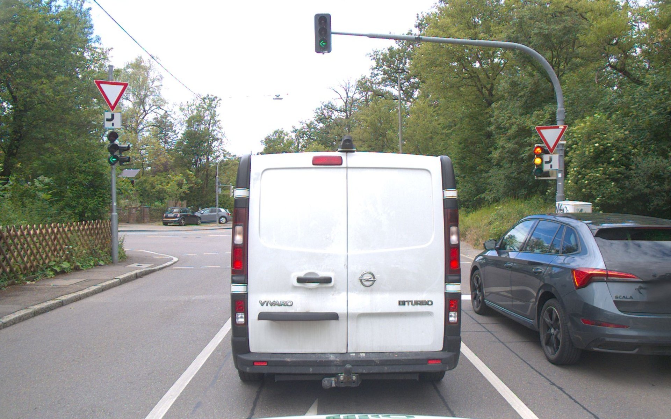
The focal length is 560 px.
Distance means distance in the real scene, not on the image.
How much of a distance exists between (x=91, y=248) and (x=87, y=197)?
186 centimetres

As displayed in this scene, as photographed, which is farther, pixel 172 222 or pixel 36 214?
pixel 172 222

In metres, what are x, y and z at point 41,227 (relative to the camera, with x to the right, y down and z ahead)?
(-6.58, 0.45, 12.39)

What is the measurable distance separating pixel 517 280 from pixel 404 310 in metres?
2.99

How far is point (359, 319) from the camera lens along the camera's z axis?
13.8 feet

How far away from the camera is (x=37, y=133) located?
14.4 meters

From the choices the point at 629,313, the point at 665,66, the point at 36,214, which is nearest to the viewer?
the point at 629,313

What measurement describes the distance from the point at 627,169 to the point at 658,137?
4.96 feet

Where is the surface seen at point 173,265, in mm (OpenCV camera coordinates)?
(-4593, 1543, 15440)

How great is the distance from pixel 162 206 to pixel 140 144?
10.6 meters

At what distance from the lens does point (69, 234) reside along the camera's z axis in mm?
12948

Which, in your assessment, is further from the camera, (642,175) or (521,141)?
(521,141)

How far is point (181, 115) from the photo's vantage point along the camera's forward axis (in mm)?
68870

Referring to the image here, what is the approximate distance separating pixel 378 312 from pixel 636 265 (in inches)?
96.0

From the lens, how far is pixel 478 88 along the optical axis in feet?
105

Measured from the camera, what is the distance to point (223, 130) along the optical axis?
65.2 metres

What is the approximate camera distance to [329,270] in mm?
4247

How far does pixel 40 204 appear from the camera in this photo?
531 inches

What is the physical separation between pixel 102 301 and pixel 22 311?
1.47m

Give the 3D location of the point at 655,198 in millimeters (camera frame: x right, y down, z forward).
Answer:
(9931, -234, 17804)

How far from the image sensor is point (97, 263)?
45.0 ft

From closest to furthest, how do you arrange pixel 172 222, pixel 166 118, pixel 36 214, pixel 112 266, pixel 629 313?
pixel 629 313, pixel 36 214, pixel 112 266, pixel 172 222, pixel 166 118

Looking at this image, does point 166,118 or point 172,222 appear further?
point 166,118
